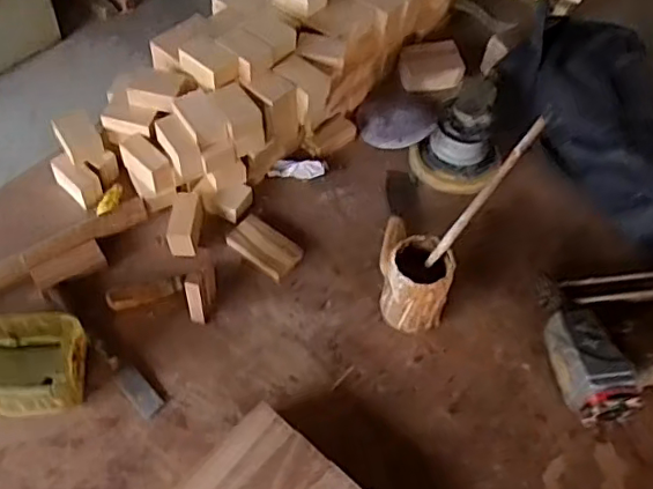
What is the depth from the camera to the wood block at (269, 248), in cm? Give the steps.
Edges: (235, 226), (293, 269)
Actual size parallel to the image plane: about 8.5 cm
Apparent size = sqrt((293 - 235)^2 + (269 - 226)^2) = 72 px
Focal length: about 650 px
Distance = focal length * actual size / apparent size = 650 * 8.5 / 72 = 76.7 cm
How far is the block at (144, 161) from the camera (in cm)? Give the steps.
Edges: (122, 140), (175, 190)
Actual size parallel to the image plane: about 8.7 cm
Apparent size = sqrt((175 - 122)^2 + (190 - 140)^2) = 73 px
Distance = focal length * actual size / apparent size = 650 * 8.7 / 73 = 77.5 cm
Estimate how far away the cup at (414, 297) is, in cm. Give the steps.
Edges: (416, 235), (416, 333)
Actual size parallel to the image plane: about 10.4 cm
Apparent size = 333 - 235 = 98 px
Distance = focal length * actual size / apparent size = 650 * 10.4 / 98 = 69.0 cm
